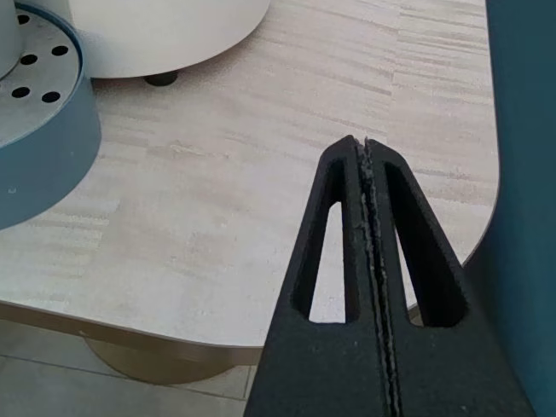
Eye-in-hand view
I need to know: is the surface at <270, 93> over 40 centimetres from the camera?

No.

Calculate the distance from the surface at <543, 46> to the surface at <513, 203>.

About 36.7 centimetres.

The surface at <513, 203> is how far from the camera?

About 68.0 centimetres.

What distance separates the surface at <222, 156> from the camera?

About 30.2 centimetres.

